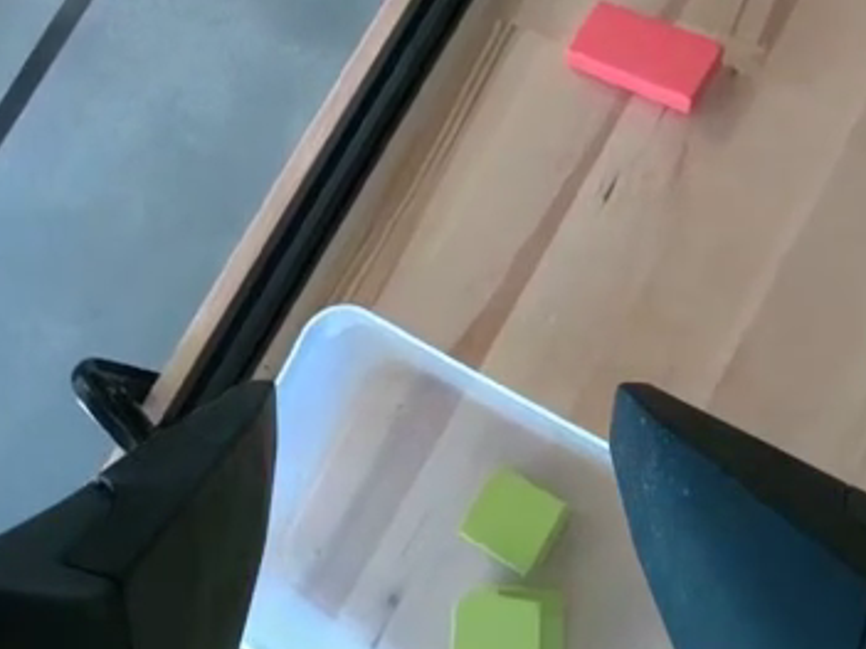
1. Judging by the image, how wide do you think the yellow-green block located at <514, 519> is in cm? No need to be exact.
About 3 cm.
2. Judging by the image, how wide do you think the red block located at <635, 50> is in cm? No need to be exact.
About 3 cm.
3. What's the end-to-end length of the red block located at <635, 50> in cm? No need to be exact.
Approximately 6 cm.
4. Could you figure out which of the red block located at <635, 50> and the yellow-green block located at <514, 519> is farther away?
The red block.
